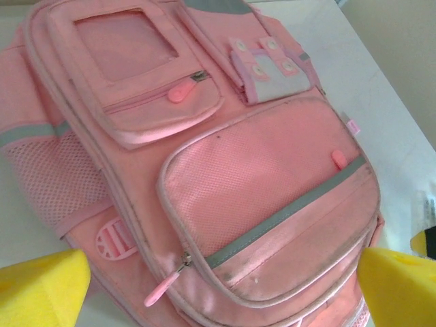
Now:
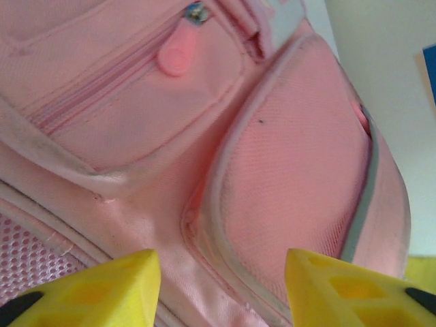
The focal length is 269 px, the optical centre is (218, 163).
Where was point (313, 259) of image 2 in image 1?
on the gripper
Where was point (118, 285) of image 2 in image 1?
on the gripper
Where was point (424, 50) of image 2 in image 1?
out of view
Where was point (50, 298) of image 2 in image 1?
on the gripper
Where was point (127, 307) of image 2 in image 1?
on the gripper
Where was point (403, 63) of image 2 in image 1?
out of view
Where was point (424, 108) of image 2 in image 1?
out of view
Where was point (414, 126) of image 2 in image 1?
out of view
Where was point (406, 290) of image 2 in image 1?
on the gripper
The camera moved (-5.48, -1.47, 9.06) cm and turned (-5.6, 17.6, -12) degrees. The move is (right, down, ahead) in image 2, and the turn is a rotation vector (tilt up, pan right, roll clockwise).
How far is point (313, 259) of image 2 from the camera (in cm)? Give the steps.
Match in image 1: it moves with the camera, so can't triangulate
Depth ≈ 8.1 cm
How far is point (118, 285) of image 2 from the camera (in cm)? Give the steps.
Match in image 1: it moves with the camera, so can't triangulate
Depth ≈ 6.7 cm
